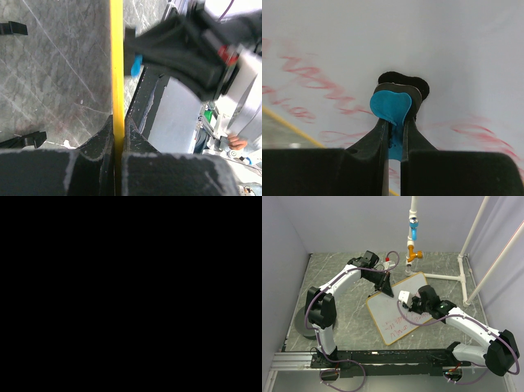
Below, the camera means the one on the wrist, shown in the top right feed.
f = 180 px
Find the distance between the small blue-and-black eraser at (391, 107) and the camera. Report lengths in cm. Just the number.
11.9
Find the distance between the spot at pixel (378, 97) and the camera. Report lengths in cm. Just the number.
12.0
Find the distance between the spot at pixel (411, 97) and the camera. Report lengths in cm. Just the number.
11.8
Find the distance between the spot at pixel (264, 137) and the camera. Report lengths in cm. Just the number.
23.0
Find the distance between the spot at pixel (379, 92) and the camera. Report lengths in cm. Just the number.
11.9
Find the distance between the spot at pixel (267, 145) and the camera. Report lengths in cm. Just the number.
23.2
